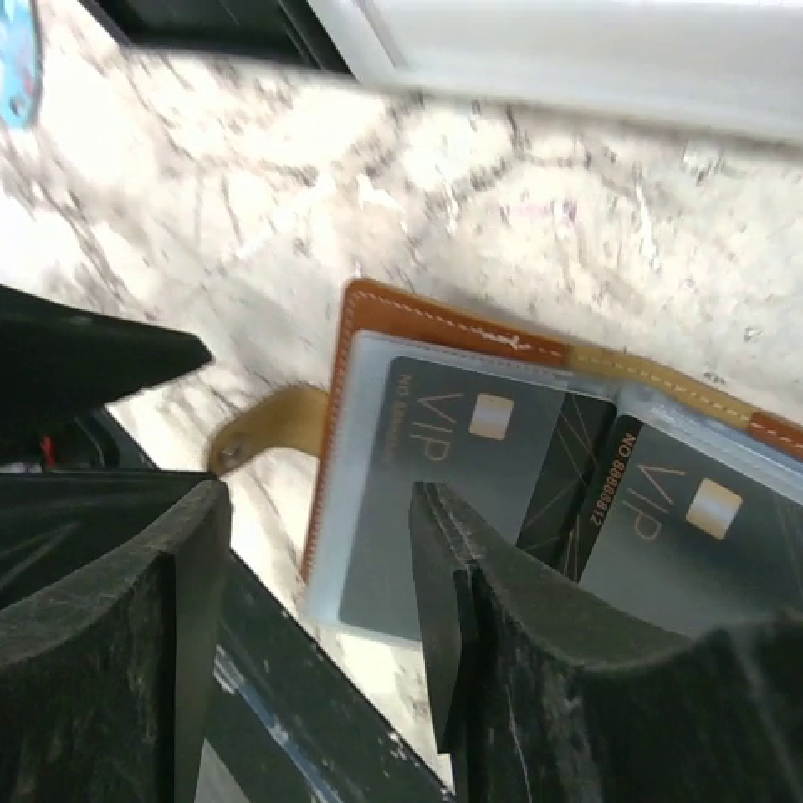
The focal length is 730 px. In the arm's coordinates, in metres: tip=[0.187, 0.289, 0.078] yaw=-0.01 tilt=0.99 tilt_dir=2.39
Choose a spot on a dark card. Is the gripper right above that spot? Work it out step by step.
Dark card: at (706, 551)
Spot straight below the gripper: (451, 451)
Offset right in the picture: about 0.055 m
Offset up in the picture: about -0.012 m
Picture right, in the arm's axes = (cos(yaw), sin(yaw)) = (cos(-0.01), sin(-0.01)) = (1.000, -0.010)
Picture up, in the arm's axes = (-sin(yaw), cos(yaw)) = (0.010, 1.000)
Move = offset right * picture right + offset up * picture up = 0.055 * (1.000, -0.010) + (-0.012) * (0.010, 1.000) = (0.055, -0.013) m
Goal = tip + move = (0.187, 0.289) + (0.055, -0.013) = (0.242, 0.276) m
Distance to move = sqrt(0.055^2 + (-0.013)^2) = 0.057 m
Lined up (within 0.02 m)? 0.057 >= 0.02, so no
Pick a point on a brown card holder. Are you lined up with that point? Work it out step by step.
Brown card holder: at (288, 422)
Spot straight below the gripper: (451, 451)
Offset right in the picture: about -0.080 m
Offset up in the picture: about -0.013 m (as if seen from straight overhead; perspective puts the point's pixel above the landing spot)
Picture right, in the arm's axes = (cos(yaw), sin(yaw)) = (cos(-0.01), sin(-0.01)) = (1.000, -0.010)
Picture up, in the arm's axes = (-sin(yaw), cos(yaw)) = (0.010, 1.000)
Move = offset right * picture right + offset up * picture up = -0.080 * (1.000, -0.010) + (-0.013) * (0.010, 1.000) = (-0.080, -0.012) m
Goal = tip + move = (0.187, 0.289) + (-0.080, -0.012) = (0.107, 0.277) m
Distance to move = sqrt((-0.080)^2 + (-0.012)^2) = 0.081 m
Lined up (within 0.02 m)? 0.081 >= 0.02, so no
